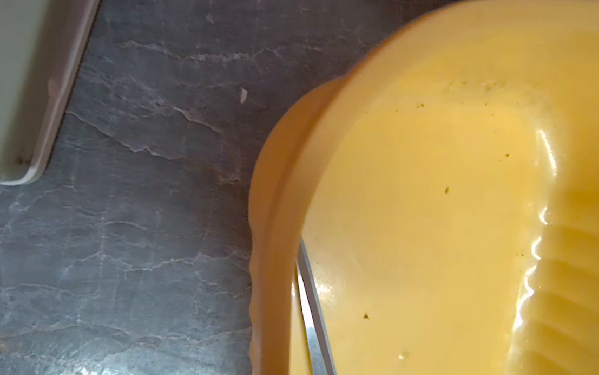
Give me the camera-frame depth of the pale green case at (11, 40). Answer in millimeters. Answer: 116 millimetres
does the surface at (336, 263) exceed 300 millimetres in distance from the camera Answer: no
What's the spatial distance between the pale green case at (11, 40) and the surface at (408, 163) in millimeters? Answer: 146 millimetres
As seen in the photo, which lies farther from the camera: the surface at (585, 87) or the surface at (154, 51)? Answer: the surface at (154, 51)
